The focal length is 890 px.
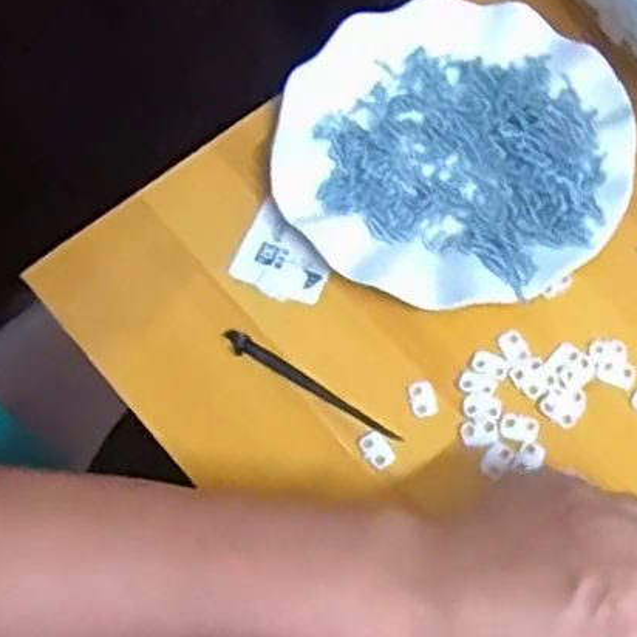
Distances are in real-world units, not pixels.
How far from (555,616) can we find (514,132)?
0.890ft

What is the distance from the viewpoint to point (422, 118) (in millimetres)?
500

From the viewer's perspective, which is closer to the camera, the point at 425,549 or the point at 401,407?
the point at 425,549

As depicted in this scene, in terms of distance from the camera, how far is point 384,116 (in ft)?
1.646

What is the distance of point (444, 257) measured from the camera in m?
0.466

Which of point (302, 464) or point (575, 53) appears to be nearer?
point (302, 464)

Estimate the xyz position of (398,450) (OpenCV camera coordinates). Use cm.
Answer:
(3.9, 6.5, 43.1)

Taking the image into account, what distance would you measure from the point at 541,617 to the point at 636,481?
125 mm

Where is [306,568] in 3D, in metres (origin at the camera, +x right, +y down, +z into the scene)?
(-0.004, 0.094, 0.330)

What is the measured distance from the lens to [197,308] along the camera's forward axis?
18.48 inches

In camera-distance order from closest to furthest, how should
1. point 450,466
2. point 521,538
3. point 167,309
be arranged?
1. point 521,538
2. point 450,466
3. point 167,309

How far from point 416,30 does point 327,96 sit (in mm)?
64

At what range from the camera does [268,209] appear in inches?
19.21

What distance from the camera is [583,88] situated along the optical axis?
48.3 centimetres

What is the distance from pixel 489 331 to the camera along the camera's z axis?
1.476 feet

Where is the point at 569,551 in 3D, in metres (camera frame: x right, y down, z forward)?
(0.095, 0.088, 0.322)

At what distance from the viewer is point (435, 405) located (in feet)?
1.437

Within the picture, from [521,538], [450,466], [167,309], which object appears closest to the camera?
[521,538]

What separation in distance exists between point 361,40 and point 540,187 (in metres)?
0.129

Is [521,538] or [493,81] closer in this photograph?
[521,538]

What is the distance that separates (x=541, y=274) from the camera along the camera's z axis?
1.448ft

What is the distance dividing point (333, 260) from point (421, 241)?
0.049m

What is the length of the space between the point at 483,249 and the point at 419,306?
1.87 inches
